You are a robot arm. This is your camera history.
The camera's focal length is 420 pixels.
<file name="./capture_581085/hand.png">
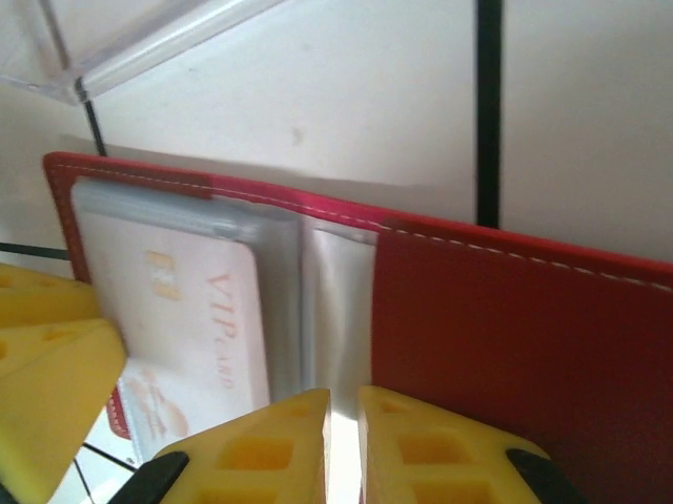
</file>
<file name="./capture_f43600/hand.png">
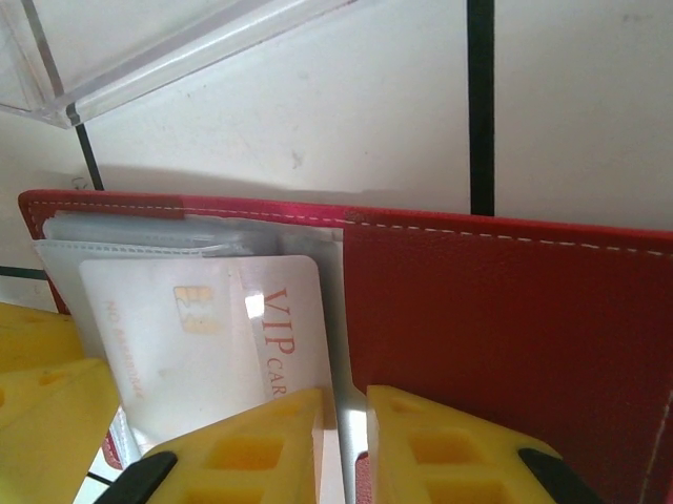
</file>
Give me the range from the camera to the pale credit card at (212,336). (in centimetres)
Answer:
Approximately 9.3 cm
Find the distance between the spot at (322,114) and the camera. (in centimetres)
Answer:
Approximately 7.7 cm
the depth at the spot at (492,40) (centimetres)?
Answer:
Approximately 6.2 cm
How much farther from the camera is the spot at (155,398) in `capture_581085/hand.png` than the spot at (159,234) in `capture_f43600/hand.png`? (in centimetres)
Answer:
2.0 cm
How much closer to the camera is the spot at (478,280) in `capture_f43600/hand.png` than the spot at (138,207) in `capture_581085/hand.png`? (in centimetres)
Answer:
2.5 cm
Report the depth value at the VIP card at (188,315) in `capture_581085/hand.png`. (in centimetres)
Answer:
Approximately 9.7 cm
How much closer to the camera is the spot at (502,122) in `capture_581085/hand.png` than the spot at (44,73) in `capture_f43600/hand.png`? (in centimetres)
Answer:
4.3 cm
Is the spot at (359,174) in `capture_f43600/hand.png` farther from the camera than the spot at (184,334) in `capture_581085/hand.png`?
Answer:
Nope
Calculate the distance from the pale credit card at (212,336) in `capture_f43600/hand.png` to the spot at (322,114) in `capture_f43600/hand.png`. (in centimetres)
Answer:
Approximately 5.4 cm
